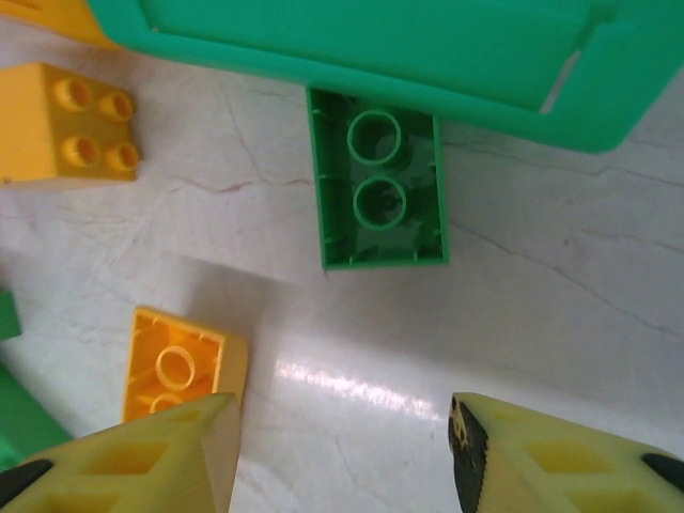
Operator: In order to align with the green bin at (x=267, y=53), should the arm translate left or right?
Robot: Confirmed: left.
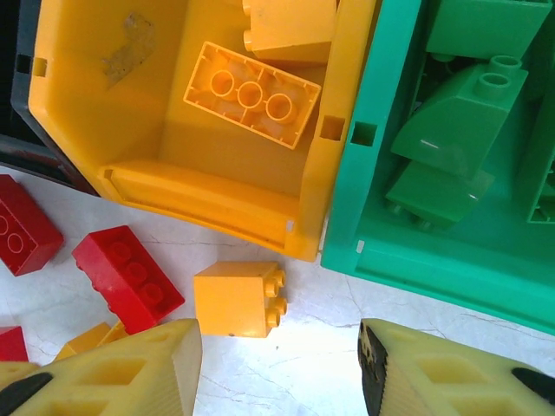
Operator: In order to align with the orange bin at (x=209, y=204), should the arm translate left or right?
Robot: Confirmed: left.
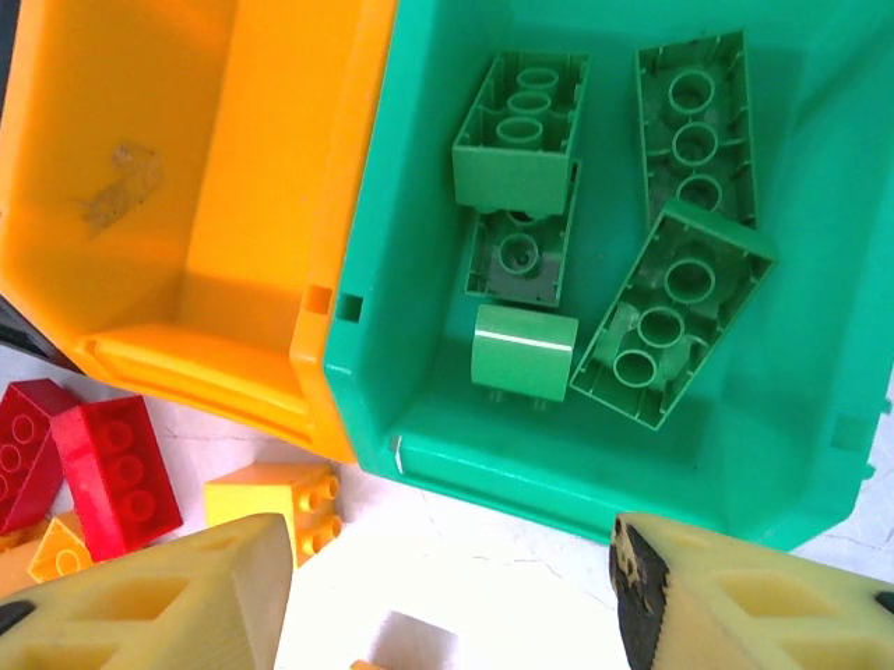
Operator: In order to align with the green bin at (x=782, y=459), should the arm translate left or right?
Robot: Confirmed: right.
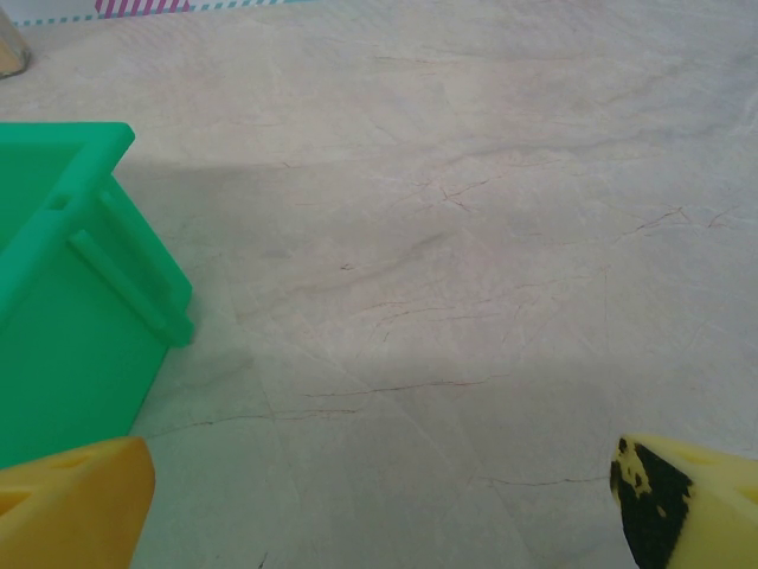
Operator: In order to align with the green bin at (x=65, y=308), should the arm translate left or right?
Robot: Confirmed: left.
